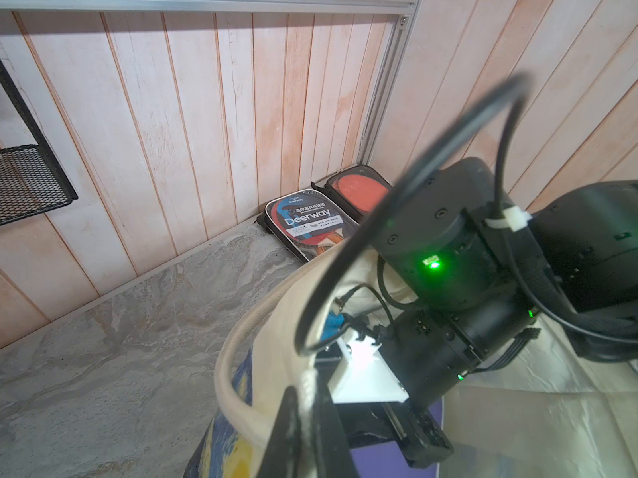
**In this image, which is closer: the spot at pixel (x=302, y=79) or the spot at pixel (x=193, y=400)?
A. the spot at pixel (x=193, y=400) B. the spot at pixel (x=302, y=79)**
A. the spot at pixel (x=193, y=400)

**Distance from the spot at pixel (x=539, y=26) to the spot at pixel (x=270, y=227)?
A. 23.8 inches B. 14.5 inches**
A. 23.8 inches

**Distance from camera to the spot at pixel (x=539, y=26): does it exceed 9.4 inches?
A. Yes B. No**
A. Yes

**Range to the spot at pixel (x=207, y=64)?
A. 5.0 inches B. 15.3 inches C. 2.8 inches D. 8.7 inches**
B. 15.3 inches

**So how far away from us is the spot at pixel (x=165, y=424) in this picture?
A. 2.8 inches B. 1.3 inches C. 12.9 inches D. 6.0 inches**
C. 12.9 inches

